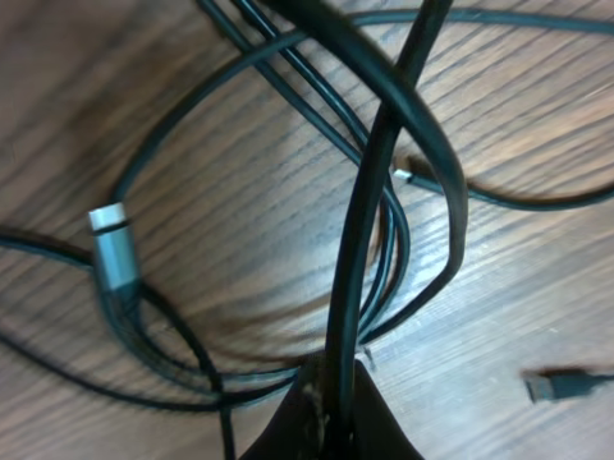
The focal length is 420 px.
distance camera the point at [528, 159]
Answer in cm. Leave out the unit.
16.3
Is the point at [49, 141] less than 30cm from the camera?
Yes.
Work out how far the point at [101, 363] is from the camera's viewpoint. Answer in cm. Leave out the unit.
18.9
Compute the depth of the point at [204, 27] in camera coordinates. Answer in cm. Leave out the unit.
13.3
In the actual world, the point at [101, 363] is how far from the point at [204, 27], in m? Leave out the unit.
0.147
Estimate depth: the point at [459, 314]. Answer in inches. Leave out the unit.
7.8
